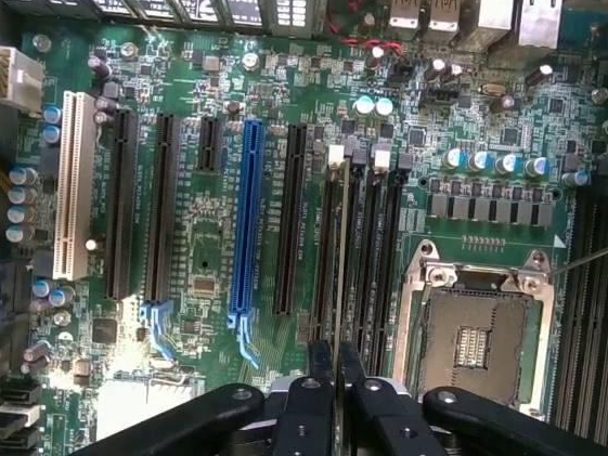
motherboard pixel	(210, 215)
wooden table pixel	Not in view.
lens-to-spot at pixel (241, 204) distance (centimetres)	19.8
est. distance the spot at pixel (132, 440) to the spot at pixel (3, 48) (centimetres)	17.7
